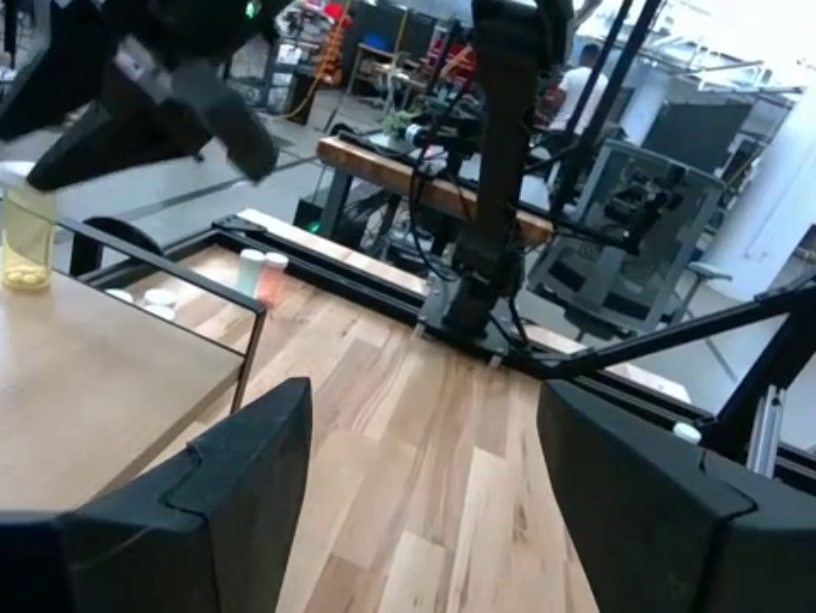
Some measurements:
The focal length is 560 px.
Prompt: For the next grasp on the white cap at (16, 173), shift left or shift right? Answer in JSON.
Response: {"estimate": "left"}

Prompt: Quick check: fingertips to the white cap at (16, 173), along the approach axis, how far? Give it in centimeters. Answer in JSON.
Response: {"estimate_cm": 17.2}

